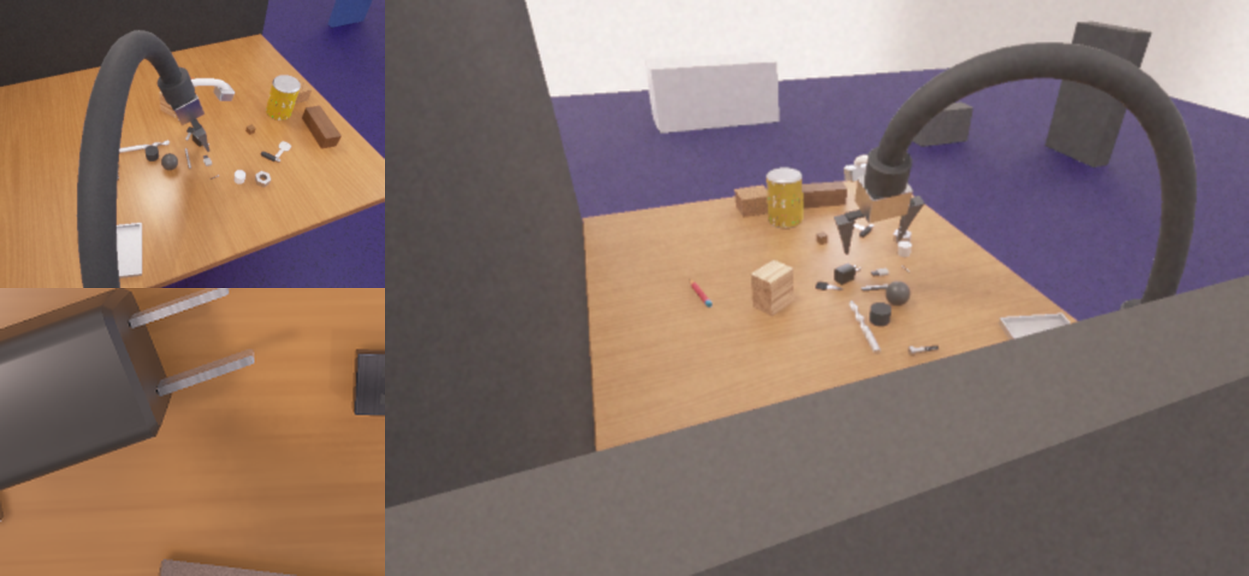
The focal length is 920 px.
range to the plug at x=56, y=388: 5.9 inches.
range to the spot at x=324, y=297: 6.7 inches.
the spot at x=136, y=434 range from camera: 6.0 inches.
